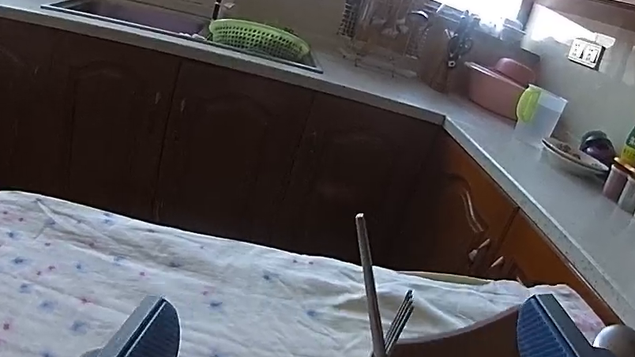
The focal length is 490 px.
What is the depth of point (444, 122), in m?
1.287
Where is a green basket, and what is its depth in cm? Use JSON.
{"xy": [264, 39], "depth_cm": 125.9}
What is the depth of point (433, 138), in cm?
131.6
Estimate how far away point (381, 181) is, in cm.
134.9
